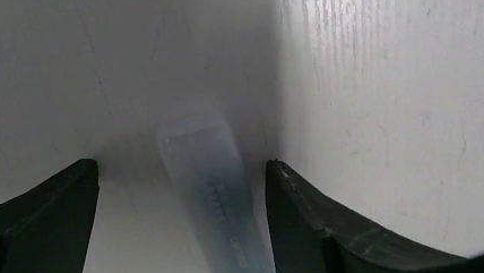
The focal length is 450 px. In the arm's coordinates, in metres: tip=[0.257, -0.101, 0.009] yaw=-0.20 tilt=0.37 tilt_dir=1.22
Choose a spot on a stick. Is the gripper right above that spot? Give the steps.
Stick: at (219, 227)
Going straight down, the gripper lands at: (179, 168)
Error right in the image ≈ 0.012 m
Error up in the image ≈ -0.016 m
Image right, in the arm's axes = (cos(yaw), sin(yaw)) = (cos(-0.20), sin(-0.20)) = (0.980, -0.199)
Image up, in the arm's axes = (-sin(yaw), cos(yaw)) = (0.199, 0.980)
Move = error right × image right + error up × image up = 0.012 × (0.980, -0.199) + (-0.016) × (0.199, 0.980) = (0.009, -0.018) m
Goal = tip + move = (0.257, -0.101) + (0.009, -0.018) = (0.266, -0.119) m
Distance to move = √(0.009² + (-0.018)²) = 0.02012 m
Lined up (within 0.02 m)? 0.02012 ≥ 0.02, so no
